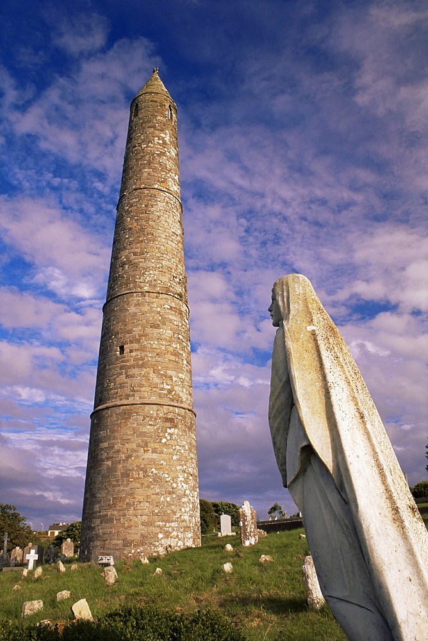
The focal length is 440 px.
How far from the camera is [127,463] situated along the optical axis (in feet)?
43.8

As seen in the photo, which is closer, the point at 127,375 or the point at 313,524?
the point at 313,524

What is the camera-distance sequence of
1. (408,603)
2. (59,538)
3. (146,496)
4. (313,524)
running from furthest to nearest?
(59,538), (146,496), (313,524), (408,603)

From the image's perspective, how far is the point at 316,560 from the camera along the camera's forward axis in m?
2.87

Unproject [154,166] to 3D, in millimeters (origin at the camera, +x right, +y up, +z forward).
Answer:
(-2469, 6420, 18344)

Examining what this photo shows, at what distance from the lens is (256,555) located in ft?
35.6

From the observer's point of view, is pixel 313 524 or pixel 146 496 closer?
pixel 313 524

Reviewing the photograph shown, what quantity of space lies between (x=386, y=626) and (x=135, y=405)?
12.1 m

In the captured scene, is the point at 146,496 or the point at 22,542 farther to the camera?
the point at 22,542

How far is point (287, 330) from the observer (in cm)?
348

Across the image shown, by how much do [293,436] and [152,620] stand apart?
3.48 meters

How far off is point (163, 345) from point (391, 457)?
1247 cm

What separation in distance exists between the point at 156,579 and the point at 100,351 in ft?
26.7

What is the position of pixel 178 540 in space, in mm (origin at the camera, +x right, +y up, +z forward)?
(-1062, -6572, 13148)

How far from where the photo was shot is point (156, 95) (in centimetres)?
2028

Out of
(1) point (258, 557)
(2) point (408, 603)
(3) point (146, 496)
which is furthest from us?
(3) point (146, 496)

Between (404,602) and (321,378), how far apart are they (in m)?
1.40

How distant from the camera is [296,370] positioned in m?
3.25

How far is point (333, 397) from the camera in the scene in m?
3.09

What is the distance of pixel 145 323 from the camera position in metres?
15.3

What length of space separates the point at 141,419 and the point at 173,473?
1926mm

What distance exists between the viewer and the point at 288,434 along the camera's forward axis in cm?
325

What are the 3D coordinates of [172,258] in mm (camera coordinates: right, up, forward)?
(-1611, 2374, 16906)
